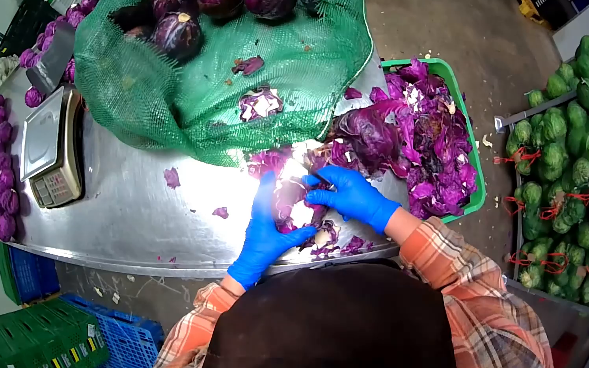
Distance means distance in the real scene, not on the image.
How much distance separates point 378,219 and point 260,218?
0.181 m

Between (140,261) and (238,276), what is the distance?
0.324 meters

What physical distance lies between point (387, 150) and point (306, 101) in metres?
0.199

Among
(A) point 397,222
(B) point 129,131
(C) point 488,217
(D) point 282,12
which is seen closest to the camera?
(A) point 397,222

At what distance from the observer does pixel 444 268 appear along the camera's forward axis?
277 millimetres

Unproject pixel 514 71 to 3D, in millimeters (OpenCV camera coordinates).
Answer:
(1817, -886, 1201)

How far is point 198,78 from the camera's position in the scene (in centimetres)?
50.0

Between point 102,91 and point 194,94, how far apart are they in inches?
8.65

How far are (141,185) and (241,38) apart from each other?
1.434ft

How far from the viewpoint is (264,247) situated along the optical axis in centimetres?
36.2

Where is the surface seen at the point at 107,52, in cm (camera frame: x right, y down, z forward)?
(-39.5, -26.1, 33.5)

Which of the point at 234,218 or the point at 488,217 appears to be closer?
the point at 234,218

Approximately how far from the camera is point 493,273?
0.228 m

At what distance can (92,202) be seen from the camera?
0.506 meters

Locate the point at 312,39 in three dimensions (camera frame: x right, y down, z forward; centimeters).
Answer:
(4.2, -34.1, 50.2)

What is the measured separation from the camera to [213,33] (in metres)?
0.516

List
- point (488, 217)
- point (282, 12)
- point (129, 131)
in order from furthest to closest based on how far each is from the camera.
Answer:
point (488, 217)
point (282, 12)
point (129, 131)

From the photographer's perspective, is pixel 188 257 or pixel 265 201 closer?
pixel 265 201

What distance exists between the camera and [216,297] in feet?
1.046

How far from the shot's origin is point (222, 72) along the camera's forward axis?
0.501m

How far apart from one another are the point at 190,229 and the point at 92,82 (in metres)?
0.393

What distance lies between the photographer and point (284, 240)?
36.3cm

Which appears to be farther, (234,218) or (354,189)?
(234,218)
